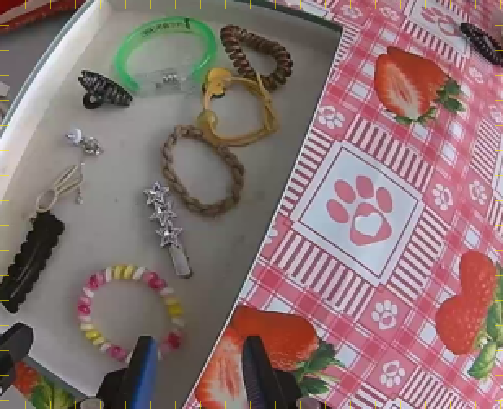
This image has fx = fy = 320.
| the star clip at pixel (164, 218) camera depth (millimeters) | 186 |
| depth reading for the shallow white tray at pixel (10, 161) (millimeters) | 198 |
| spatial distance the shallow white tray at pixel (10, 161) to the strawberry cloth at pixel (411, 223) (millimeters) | 302 |
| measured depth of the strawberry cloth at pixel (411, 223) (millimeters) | 196 |
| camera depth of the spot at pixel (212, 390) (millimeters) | 171 |
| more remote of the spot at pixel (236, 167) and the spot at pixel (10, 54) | spot at pixel (10, 54) |
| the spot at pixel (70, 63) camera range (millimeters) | 223 |
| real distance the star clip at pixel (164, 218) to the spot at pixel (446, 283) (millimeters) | 195 |
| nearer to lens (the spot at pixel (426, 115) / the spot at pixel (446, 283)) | spot at pixel (446, 283) |
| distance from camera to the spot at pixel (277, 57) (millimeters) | 205 |
